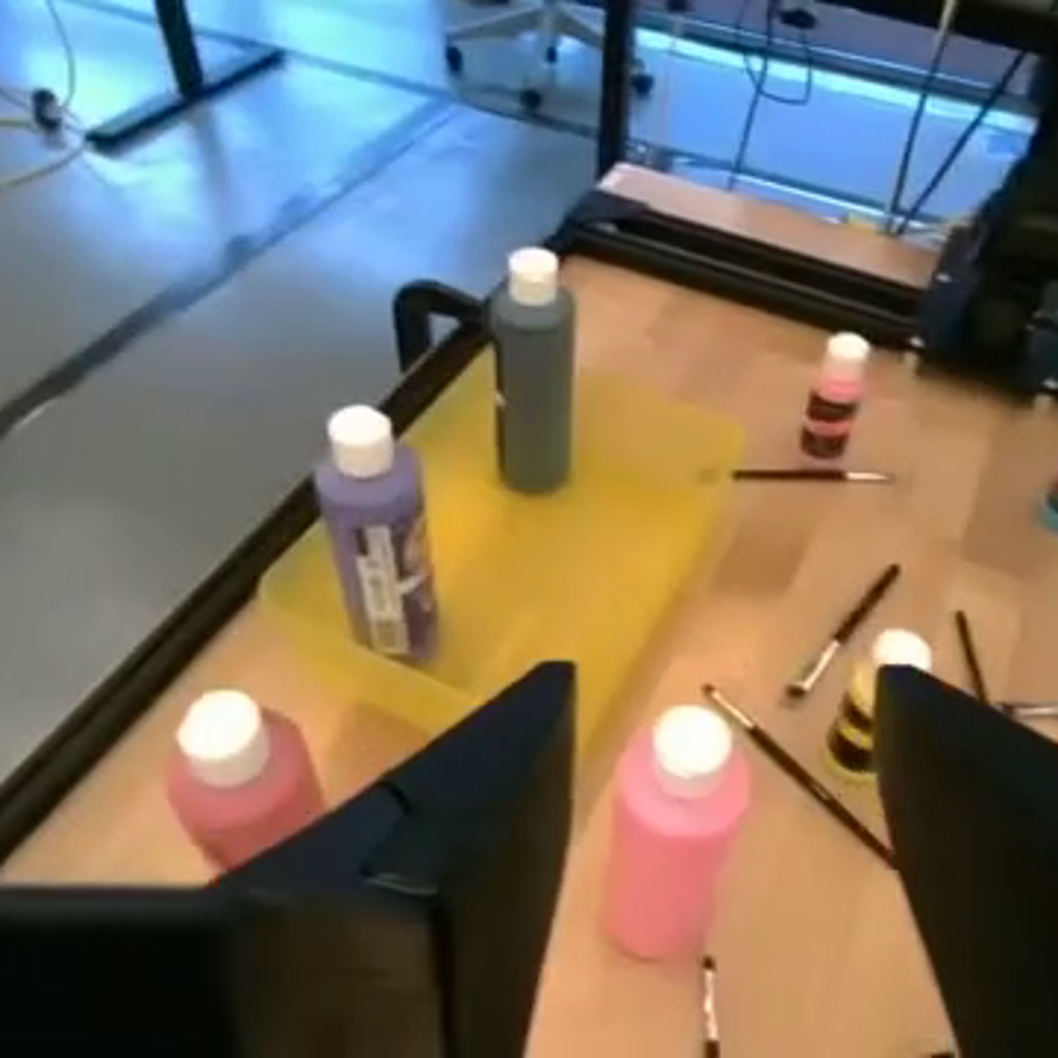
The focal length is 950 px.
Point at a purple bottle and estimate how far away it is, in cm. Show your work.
Pixel: (371, 536)
Edges: (331, 539), (428, 530)
Apparent size = √((428 - 331)² + (539 - 530)²) = 97 px
Real size ≈ 4.6 cm
Depth = focal length · real size / apparent size = 950 · 4.6 / 97 = 45.1 cm
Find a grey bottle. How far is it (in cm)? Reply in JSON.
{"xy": [533, 371], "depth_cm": 56.3}
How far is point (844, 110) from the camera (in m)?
3.082
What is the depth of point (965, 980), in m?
0.083
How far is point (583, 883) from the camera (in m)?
0.464
